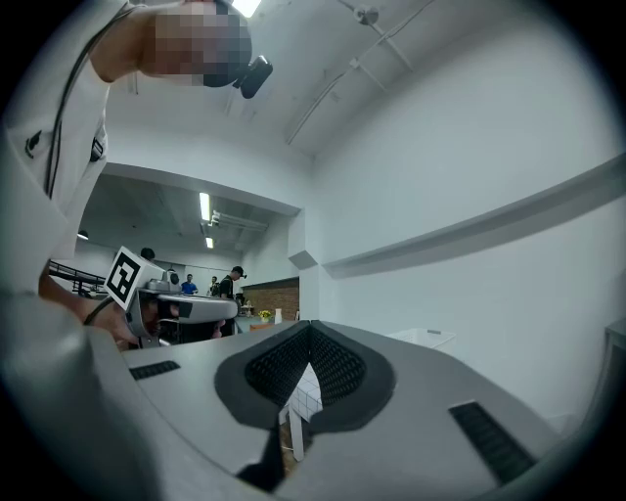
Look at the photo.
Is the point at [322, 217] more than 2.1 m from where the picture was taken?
No.
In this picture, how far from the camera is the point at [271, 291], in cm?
It's roughly 320.4 cm from the lens.
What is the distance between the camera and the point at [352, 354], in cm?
6.5 cm, roughly.
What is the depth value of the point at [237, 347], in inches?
The point at [237, 347] sits about 2.4 in away.
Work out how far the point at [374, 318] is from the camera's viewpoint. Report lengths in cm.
It's about 107.3 cm away.
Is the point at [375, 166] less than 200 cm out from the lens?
Yes.
